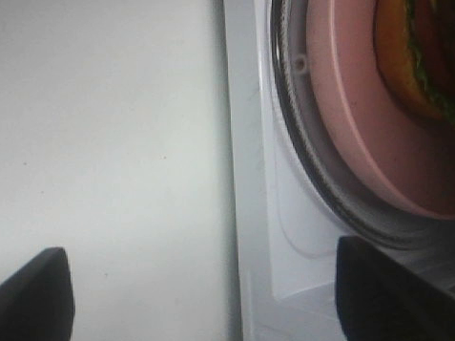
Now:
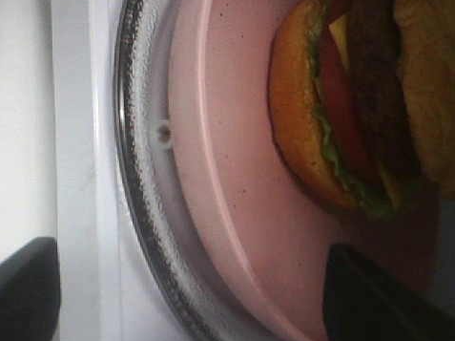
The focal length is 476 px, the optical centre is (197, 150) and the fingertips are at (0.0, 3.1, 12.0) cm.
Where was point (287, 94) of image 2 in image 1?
[389, 32]
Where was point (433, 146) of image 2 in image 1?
out of view
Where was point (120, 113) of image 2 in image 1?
[276, 51]
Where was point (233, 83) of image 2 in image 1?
[348, 25]
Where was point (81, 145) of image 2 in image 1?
[249, 71]
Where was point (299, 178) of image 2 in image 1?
[396, 96]
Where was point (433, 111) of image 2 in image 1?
out of view
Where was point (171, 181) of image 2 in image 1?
[304, 95]
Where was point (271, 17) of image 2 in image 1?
out of view
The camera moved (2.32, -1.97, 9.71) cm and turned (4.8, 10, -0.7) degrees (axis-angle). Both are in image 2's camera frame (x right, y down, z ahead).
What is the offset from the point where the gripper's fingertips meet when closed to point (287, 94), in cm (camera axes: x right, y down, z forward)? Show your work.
Match in image 1: (389, 32)
Lens distortion: small, but there's too little parallax to triangulate reliably
Depth by eye ≈ 20.4 cm
Right of the camera = (x - centre x) * depth / focal length = (287 - 197) * 20.4 / 476 = 3.9 cm
Down from the camera = (y - centre y) * depth / focal length = (94 - 150) * 20.4 / 476 = -2.4 cm
From the fingertips = (right, down, depth) - fingertips = (3.9, -2.4, 20.4) - (0.0, 3.1, 12.0) = (3.9, -5.5, 8.4) cm
Would the fingertips close on that exact spot? no
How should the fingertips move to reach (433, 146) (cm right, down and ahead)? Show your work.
Match in image 1: out of view, so can't triangulate
Depth by eye ≈ 18.0 cm
Right of the camera = (x - centre x) * depth / focal length = (433 - 197) * 18.0 / 476 = 8.9 cm
Down from the camera = (y - centre y) * depth / focal length = (146 - 150) * 18.0 / 476 = -0.2 cm
From the fingertips = (right, down, depth) - fingertips = (8.9, -0.2, 18.0) - (0.0, 3.1, 12.0) = (8.9, -3.3, 6.0) cm
Would the fingertips close on that exact spot? no
